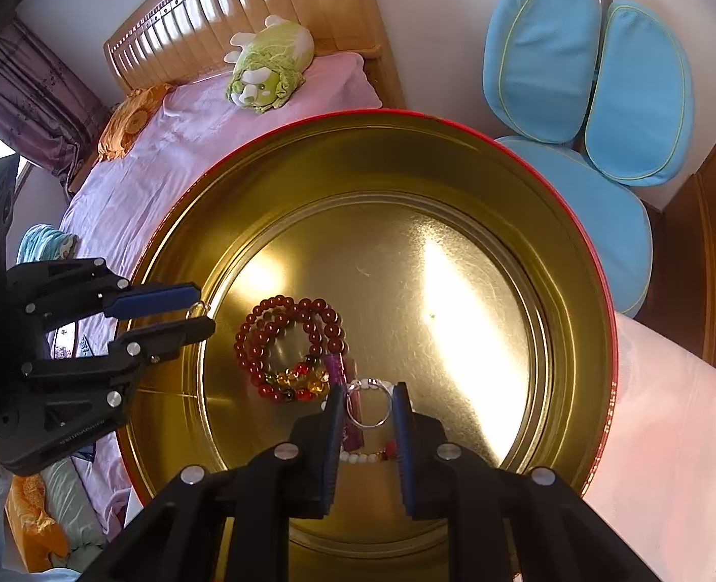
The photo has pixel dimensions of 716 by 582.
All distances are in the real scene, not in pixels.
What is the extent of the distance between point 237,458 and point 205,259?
0.498 ft

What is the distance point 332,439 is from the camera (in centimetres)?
8.4

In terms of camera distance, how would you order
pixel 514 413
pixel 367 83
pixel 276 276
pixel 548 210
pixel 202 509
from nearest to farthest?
pixel 202 509 < pixel 548 210 < pixel 514 413 < pixel 276 276 < pixel 367 83

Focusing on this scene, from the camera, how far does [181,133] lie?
894mm

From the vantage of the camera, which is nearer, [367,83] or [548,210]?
[548,210]

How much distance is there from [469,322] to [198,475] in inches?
6.37

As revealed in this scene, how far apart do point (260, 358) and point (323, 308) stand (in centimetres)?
5.8

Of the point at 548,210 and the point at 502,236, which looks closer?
the point at 548,210

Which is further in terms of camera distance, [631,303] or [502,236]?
[631,303]

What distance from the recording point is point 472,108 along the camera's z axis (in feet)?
2.987

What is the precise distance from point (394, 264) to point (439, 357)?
0.225 feet

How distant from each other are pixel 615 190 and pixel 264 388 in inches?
28.68

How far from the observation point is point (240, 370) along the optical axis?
211 mm

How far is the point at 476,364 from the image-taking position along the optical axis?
16.8 cm

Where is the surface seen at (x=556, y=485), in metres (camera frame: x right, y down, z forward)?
(0.049, 0.047, 0.054)

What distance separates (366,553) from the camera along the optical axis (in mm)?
141

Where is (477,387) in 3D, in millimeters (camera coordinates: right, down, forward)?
(69, 55, 163)

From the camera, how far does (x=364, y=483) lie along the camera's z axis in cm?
16.0

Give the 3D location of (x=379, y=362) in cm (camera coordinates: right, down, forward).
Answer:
(1.3, 4.3, 18.5)

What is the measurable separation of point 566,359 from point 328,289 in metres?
0.157

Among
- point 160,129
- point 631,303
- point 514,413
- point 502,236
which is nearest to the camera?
point 514,413

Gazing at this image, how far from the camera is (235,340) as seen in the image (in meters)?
0.221

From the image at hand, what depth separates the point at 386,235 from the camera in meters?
0.215
